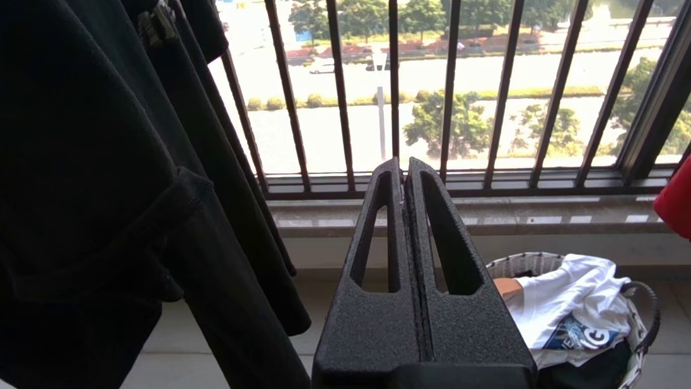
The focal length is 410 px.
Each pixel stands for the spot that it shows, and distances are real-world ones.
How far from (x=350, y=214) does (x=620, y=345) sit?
0.73 metres

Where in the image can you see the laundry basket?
(640, 325)

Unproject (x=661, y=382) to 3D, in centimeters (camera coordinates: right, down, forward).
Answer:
(85.6, 51.0, 107.3)

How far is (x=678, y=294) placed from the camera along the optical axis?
1235 mm

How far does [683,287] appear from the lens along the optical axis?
4.102ft

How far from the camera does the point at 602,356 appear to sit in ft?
2.60

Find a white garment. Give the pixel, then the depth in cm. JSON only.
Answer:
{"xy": [577, 309], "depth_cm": 86.4}

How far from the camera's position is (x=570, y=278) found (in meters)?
0.90

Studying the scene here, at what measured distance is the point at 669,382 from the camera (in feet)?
3.51

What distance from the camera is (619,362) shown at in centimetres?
78.7

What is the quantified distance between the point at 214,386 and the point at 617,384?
3.280ft

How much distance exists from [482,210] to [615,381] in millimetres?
551

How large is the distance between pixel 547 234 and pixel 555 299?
0.33 meters

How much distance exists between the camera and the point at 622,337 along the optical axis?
2.655 ft

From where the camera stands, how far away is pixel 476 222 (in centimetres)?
117.4

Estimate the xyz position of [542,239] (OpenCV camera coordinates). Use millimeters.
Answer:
(582, 132, 1188)
